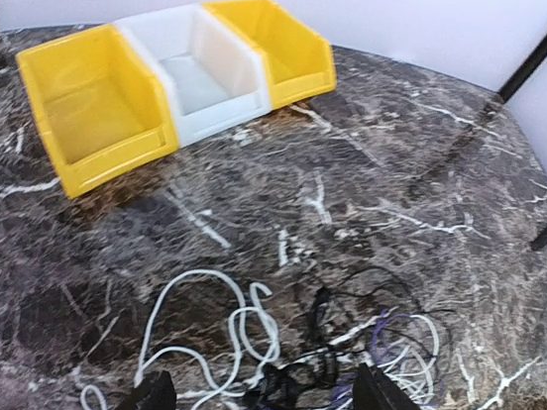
How do I reposition the tool tip sideways and up or down so it's aimed at the end yellow bin seen at (x=101, y=112)?
Answer: The move is 186 millimeters to the left and 43 millimeters up.
Left/right offset of the white bin seen at (x=211, y=74) with respect to the end effector?
Answer: Just about 66 millimeters to the left.
How far forward of the tool tip is the white bin seen at (x=211, y=74), along the tool axis?
Answer: 400 millimeters more.
Along the gripper's pointing direction, would the end yellow bin seen at (x=101, y=112) lie beyond a 200 millimeters advance?
Answer: Yes.
Relative to the claw's center line in the wrist camera, how far up or down is the white bin seen at (x=211, y=74)?
Answer: Jog 75 millimeters up.
